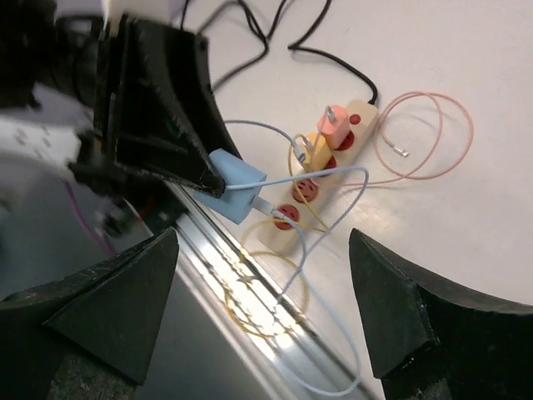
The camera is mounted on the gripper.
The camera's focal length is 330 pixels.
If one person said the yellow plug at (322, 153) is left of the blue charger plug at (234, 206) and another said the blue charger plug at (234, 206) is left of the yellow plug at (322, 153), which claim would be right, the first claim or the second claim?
the second claim

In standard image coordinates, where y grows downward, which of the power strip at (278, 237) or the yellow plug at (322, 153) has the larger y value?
the power strip

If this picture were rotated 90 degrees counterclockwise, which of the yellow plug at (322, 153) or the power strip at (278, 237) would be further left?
the yellow plug

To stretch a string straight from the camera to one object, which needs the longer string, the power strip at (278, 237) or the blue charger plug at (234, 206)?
the power strip

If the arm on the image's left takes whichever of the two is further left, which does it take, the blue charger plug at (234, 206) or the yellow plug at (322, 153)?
the blue charger plug

